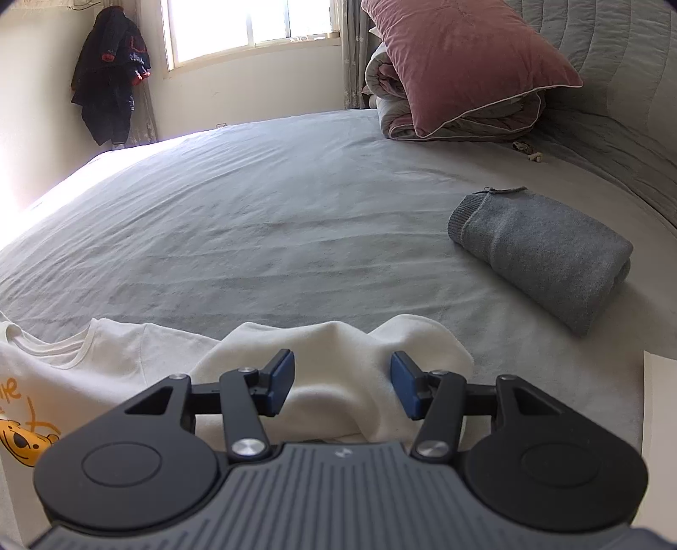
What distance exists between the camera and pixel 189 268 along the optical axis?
34.4 centimetres

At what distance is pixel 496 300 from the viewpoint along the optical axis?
0.267 m

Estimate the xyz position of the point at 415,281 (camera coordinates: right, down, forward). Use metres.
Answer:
(0.071, 0.000, 0.296)

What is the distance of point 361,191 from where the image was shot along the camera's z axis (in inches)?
18.60

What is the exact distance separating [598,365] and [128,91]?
104.80 inches

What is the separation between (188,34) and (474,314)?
281.9 cm

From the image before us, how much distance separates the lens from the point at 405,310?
0.878ft

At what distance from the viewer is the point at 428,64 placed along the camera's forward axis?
21.13 inches

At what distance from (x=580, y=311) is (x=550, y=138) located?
2.396 feet

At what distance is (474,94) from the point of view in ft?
1.712

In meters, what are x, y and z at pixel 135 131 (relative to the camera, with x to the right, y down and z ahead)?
(-1.672, -1.205, 1.929)

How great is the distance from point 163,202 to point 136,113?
2201 mm

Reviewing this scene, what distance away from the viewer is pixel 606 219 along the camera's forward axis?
363 mm

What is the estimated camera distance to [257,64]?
6.201ft

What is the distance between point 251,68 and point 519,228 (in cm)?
240.1

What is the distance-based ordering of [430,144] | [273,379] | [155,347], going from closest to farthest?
[273,379] → [155,347] → [430,144]

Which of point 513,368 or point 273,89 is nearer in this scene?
point 513,368

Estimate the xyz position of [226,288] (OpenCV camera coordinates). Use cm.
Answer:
(-11.8, 0.8, 30.8)

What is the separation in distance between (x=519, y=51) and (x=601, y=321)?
1.793 ft

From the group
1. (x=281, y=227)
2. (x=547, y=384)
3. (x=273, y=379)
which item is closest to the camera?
(x=273, y=379)

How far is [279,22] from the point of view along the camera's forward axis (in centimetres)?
180.5

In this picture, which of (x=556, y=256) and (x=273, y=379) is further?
(x=556, y=256)

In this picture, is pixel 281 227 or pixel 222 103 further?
pixel 222 103
